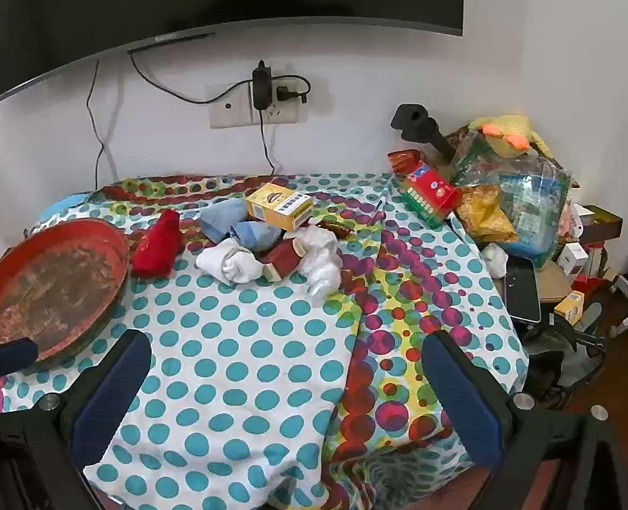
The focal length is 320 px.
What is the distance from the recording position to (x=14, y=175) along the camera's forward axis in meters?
0.536

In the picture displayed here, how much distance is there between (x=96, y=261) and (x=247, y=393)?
34.0 centimetres

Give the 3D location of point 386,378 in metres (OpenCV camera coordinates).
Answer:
(0.076, 0.126, 0.308)

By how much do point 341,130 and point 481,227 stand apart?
1.018ft

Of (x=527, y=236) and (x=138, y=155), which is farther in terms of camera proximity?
(x=138, y=155)

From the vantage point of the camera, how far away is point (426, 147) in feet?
1.945

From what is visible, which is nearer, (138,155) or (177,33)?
(177,33)

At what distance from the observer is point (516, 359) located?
310 millimetres

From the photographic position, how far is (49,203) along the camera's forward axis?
603 millimetres

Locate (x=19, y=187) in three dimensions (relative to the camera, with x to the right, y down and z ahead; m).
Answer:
(-0.755, -0.166, 0.559)

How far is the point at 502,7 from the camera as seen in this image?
0.400 metres

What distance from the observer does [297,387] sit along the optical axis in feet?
0.979

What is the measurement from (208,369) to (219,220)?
0.239 meters

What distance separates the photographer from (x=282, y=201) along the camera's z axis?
425 millimetres

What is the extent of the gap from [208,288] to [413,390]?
275mm

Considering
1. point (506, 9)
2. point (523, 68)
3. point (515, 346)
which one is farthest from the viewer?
point (523, 68)

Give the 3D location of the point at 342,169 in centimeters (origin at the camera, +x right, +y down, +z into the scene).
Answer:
(5.9, -17.1, 63.1)

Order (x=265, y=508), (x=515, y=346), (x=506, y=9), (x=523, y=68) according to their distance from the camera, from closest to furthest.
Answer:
(x=265, y=508) → (x=515, y=346) → (x=506, y=9) → (x=523, y=68)

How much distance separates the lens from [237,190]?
0.585m

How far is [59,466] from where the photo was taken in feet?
0.131

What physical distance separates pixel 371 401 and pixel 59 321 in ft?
1.349

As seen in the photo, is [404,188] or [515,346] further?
[404,188]

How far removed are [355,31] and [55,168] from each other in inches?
27.74
